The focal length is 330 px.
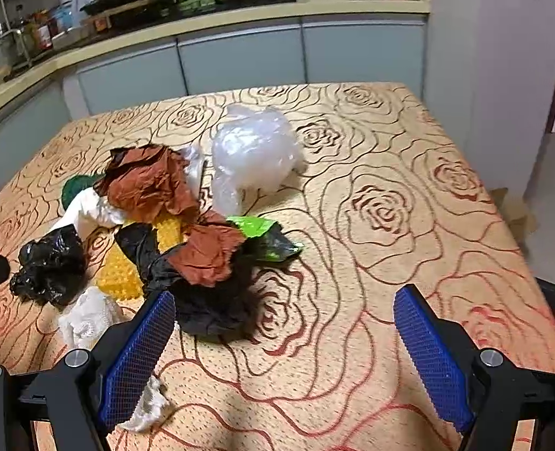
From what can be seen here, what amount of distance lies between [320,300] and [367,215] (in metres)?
0.092

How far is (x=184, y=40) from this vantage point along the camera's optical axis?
82.2cm

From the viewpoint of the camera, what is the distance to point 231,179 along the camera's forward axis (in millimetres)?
253

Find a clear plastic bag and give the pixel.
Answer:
(254, 148)

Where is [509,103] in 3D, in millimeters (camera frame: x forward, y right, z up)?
(679, 618, 317)

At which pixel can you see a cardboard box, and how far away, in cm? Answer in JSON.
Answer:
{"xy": [510, 210], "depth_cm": 83.8}

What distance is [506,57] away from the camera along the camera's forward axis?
0.596m

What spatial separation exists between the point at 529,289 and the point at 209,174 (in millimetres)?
315

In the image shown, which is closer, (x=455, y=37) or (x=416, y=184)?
(x=416, y=184)

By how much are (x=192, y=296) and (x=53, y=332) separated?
0.462 feet

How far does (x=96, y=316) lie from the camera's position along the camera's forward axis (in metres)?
0.167

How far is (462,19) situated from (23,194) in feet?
3.188

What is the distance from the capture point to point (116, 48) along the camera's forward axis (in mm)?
810

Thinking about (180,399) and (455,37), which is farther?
(455,37)

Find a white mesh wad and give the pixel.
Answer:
(88,321)

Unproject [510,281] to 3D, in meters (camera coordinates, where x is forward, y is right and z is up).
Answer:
(0.196, 0.169, -0.043)

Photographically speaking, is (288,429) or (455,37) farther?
(455,37)

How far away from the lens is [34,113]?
29.32 inches

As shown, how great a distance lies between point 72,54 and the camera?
0.801 meters

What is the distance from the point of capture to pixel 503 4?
0.504 meters
